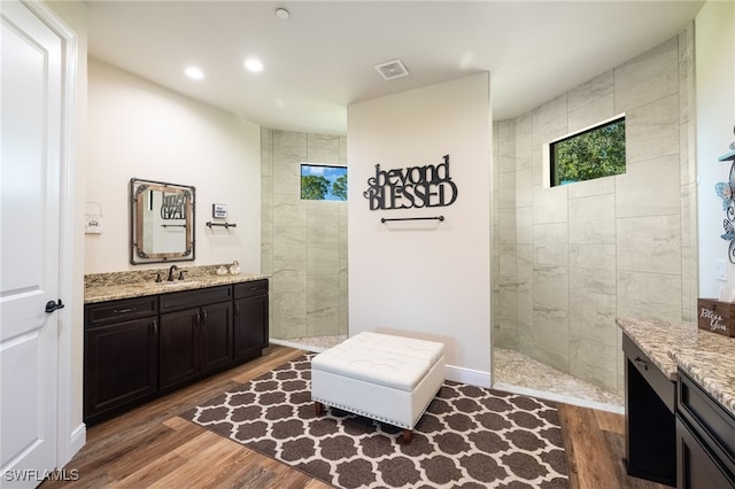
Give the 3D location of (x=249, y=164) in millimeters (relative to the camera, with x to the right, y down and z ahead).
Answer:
(-1536, -1042, 4129)

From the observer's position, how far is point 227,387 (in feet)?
9.32

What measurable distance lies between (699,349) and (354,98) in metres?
3.23

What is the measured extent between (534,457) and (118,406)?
2.88m

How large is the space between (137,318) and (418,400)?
7.17 feet

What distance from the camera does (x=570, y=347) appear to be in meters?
3.21

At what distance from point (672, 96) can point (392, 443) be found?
10.7 feet

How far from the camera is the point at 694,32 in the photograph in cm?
219

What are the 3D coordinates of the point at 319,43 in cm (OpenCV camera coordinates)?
(-37, -155, 243)

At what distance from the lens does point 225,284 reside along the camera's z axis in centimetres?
312

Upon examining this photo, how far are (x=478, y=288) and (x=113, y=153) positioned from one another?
3.46 m

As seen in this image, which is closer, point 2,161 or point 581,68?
point 2,161

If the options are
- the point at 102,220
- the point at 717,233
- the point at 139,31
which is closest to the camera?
the point at 717,233

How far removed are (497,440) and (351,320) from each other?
71.7 inches

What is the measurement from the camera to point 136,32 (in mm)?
2307

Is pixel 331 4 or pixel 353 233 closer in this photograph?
pixel 331 4

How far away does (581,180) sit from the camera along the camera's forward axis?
3150mm

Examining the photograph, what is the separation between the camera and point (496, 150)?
3979 mm

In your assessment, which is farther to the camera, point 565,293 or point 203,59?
point 565,293

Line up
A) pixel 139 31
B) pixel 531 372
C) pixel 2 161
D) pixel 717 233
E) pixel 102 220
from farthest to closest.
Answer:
pixel 531 372 > pixel 102 220 > pixel 139 31 > pixel 717 233 > pixel 2 161

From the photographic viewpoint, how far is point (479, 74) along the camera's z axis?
9.38 feet

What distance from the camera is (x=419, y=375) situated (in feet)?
6.93

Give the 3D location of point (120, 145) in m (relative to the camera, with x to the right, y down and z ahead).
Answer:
(-2.21, -0.89, 2.82)
